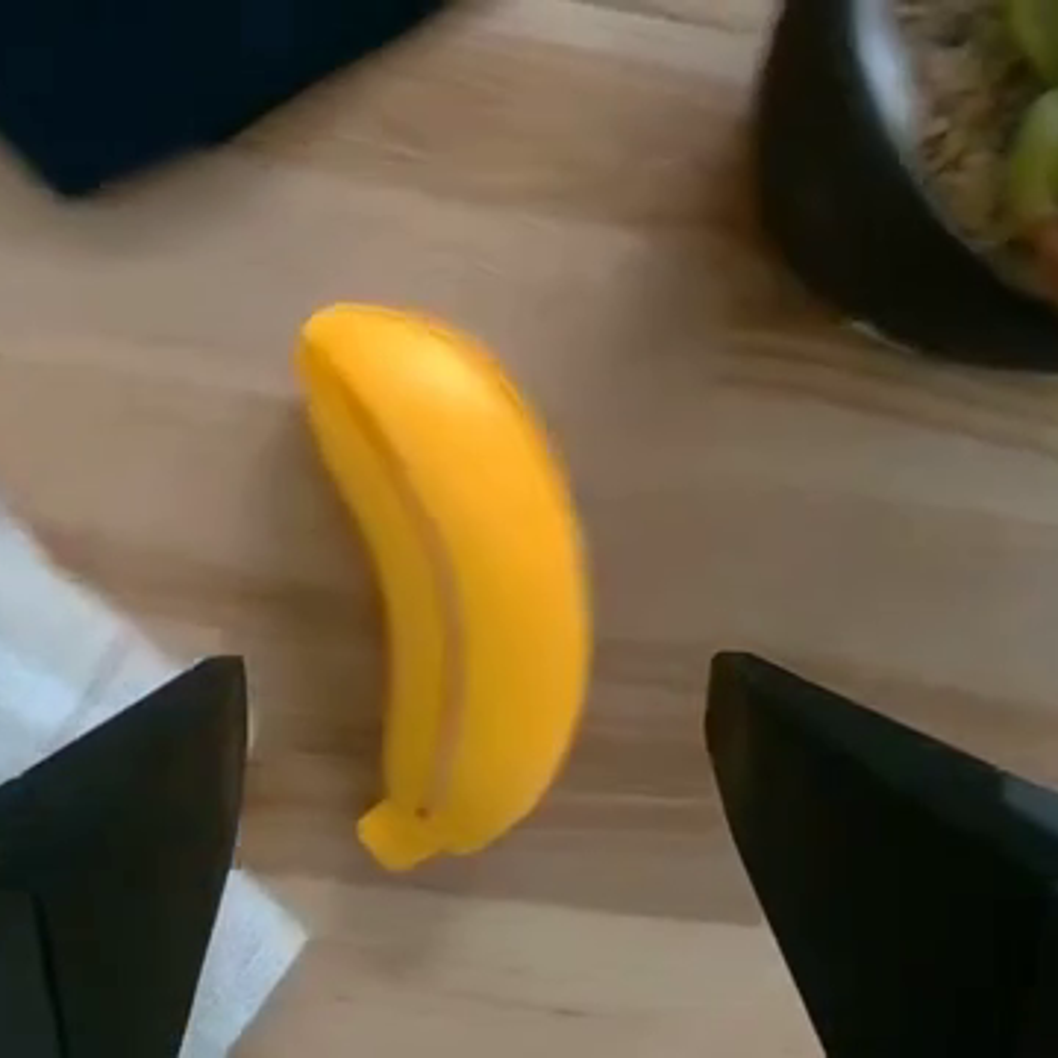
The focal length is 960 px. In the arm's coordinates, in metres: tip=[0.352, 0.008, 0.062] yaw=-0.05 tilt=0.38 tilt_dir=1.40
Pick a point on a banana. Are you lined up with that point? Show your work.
Banana: pixel (454, 574)
Where the gripper would land: (454, 655)
Offset right in the image ≈ -0.001 m
Offset up in the image ≈ 0.013 m
Image right, in the arm's axes = (cos(yaw), sin(yaw)) = (cos(-0.05), sin(-0.05)) = (0.999, -0.050)
Image up, in the arm's axes = (-sin(yaw), cos(yaw)) = (0.050, 0.999)
Move = offset right · image right + offset up · image up = -0.001 · (0.999, -0.050) + 0.013 · (0.050, 0.999) = (0.000, 0.013) m
New position = tip + move = (0.352, 0.008) + (0.000, 0.013) = (0.352, 0.021) m
Length of the move = √(0.000² + 0.013²) = 0.013 m
Lined up (within 0.02 m)? 0.013 < 0.02, so yes
